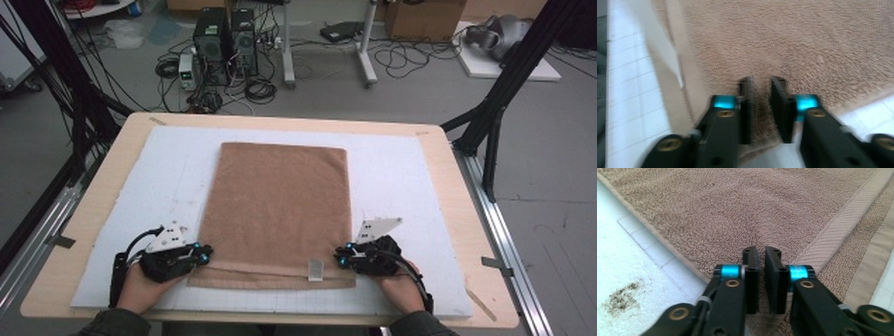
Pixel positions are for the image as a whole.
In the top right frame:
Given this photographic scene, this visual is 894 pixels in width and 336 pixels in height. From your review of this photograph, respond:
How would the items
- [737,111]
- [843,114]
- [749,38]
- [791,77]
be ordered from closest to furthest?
1. [737,111]
2. [843,114]
3. [791,77]
4. [749,38]

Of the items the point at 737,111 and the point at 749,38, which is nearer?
the point at 737,111

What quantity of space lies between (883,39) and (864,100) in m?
0.07

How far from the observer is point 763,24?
15.2 centimetres

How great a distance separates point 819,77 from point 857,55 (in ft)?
0.13

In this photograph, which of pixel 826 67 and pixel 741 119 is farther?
pixel 826 67

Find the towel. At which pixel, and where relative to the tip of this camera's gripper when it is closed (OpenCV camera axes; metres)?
(792,38), offset (0.035, -0.048, 0.028)

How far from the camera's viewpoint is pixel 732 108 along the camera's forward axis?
0.07 metres

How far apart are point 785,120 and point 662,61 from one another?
0.12 meters

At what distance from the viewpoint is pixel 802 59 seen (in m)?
0.13

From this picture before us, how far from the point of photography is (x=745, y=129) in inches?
3.04

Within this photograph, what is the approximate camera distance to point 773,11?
161mm

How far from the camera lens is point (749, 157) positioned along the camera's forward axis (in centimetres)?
8.2

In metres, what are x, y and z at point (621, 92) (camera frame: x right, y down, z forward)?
(-0.104, 0.008, 0.127)

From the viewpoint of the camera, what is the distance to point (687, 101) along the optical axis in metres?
0.12

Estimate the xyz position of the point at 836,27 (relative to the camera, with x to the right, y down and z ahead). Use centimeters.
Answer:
(8.7, -5.4, 14.3)

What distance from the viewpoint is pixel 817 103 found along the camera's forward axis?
76 millimetres

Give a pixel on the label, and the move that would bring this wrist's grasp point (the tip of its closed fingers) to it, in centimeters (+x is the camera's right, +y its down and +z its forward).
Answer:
(663, 49), offset (-8.9, -4.0, 3.5)

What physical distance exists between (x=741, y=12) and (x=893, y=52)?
142 mm
